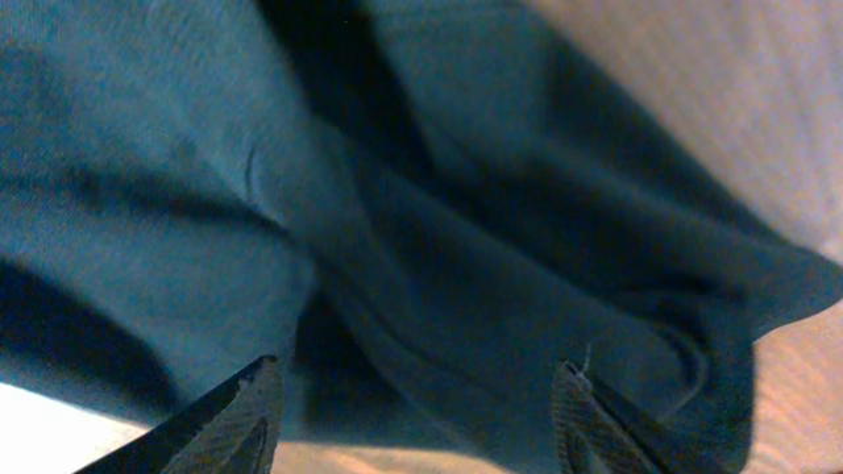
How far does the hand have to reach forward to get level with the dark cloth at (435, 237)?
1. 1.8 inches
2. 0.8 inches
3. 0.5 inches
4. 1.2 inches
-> 1.
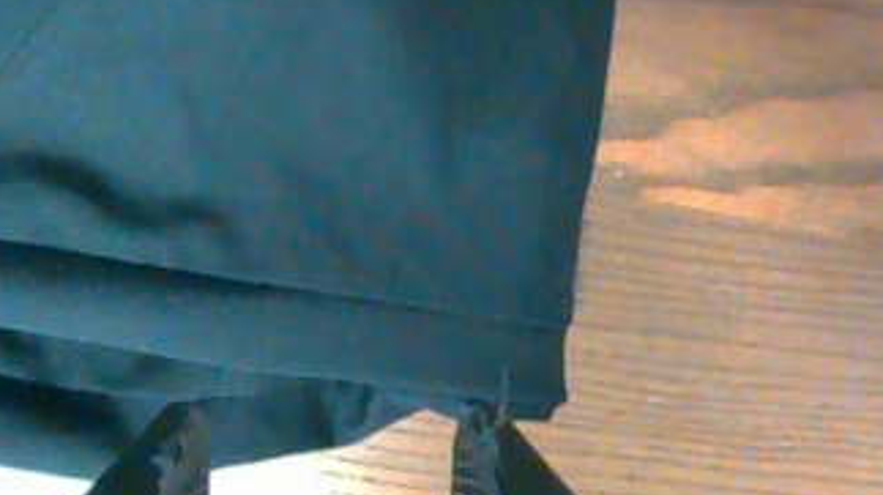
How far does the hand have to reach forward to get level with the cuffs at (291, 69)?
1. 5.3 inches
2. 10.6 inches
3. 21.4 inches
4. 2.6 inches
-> 1.
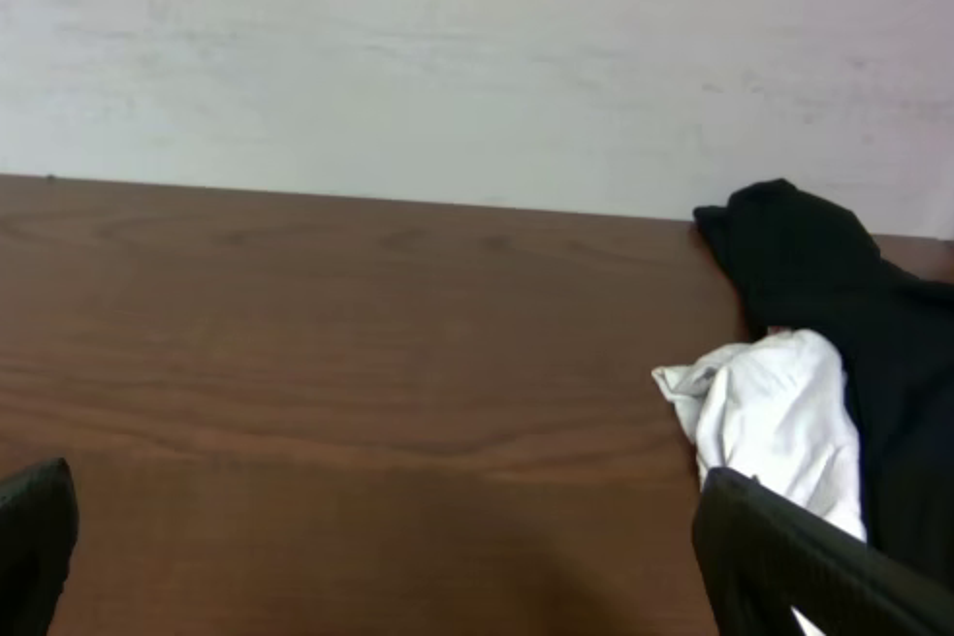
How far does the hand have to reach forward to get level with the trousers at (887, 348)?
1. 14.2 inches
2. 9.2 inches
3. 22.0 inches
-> 2.
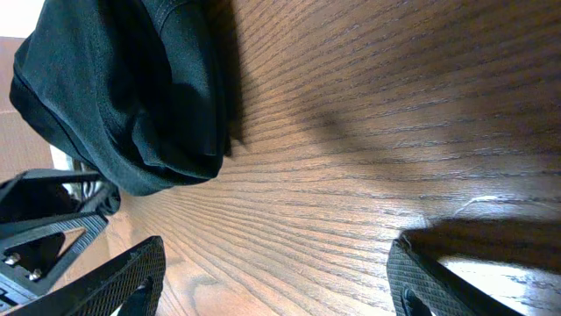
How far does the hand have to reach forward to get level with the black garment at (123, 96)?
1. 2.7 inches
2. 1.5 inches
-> 1.
